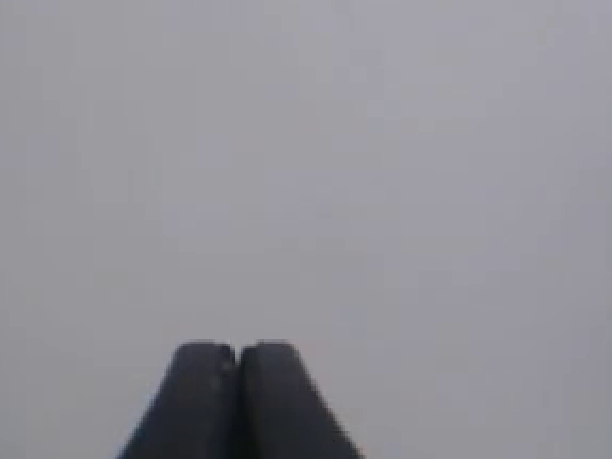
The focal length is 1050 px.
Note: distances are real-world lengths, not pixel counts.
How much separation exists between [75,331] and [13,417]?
0.067 m

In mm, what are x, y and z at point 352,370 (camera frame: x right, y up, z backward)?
(30, -90, -694)

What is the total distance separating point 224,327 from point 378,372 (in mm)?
103

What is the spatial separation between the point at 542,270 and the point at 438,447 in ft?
0.433

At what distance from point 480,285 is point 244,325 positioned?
15.6 centimetres

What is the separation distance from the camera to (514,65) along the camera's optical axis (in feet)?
2.301

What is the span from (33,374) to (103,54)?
21.6cm

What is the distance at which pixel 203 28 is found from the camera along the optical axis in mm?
688

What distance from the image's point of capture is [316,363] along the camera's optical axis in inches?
27.33

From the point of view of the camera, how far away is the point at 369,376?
0.695 meters

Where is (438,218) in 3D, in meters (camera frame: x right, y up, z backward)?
(0.086, 0.008, -0.701)

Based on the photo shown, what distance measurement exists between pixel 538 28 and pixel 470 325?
200 millimetres

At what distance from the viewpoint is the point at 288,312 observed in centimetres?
69.6

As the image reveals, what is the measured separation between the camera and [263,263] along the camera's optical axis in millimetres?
695

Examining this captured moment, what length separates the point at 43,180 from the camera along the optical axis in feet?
2.252

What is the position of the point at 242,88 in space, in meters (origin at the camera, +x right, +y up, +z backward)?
(-0.042, 0.093, -0.692)

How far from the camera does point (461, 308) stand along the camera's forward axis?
2.295 ft

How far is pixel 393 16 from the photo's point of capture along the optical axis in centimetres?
69.5
